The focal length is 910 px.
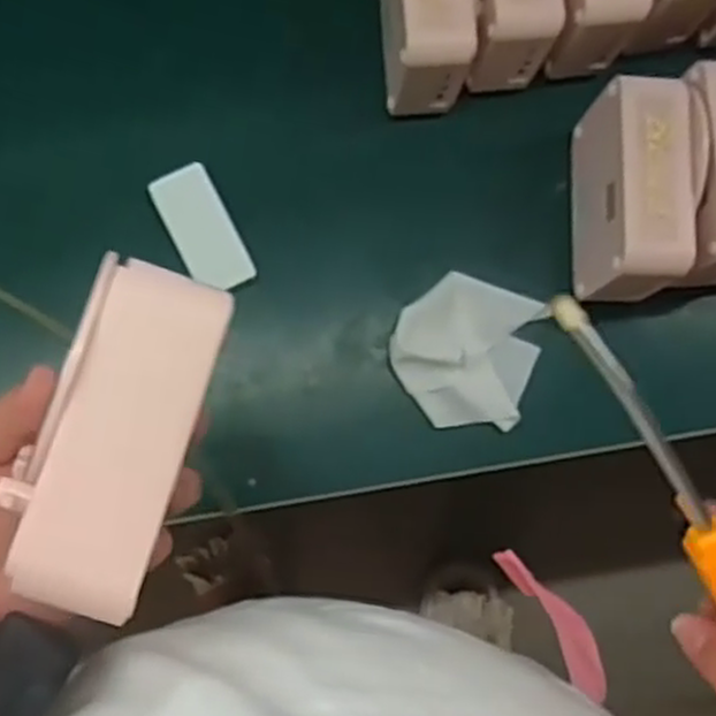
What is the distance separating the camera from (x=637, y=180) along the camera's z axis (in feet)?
1.804

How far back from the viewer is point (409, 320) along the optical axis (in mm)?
608

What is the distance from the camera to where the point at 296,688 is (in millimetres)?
321

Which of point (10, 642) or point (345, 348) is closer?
point (10, 642)

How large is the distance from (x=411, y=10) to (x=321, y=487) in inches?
12.26

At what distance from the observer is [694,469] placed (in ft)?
5.602

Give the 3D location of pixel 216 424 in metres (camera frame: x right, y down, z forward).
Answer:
(-0.095, 0.045, 0.609)

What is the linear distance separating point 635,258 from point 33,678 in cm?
39.6

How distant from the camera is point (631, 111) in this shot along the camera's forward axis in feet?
1.825

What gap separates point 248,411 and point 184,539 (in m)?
0.672

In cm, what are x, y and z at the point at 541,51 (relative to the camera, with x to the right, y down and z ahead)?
(11.9, -19.9, 59.9)

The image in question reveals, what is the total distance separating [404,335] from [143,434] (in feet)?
1.022

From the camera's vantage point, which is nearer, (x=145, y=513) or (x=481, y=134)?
(x=145, y=513)

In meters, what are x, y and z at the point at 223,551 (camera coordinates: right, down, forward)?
(-0.182, 0.263, 1.223)

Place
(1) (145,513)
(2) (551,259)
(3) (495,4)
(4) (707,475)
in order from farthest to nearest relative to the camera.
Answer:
(4) (707,475), (2) (551,259), (3) (495,4), (1) (145,513)

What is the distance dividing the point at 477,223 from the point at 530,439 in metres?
0.157

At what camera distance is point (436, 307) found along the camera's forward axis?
61.6 cm

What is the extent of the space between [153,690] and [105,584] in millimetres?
51

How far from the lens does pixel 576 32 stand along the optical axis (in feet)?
1.924

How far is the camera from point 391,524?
4.233 feet

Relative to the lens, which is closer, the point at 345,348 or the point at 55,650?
the point at 55,650

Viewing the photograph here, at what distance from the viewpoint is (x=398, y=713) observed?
311 mm

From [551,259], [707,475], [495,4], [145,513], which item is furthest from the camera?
[707,475]
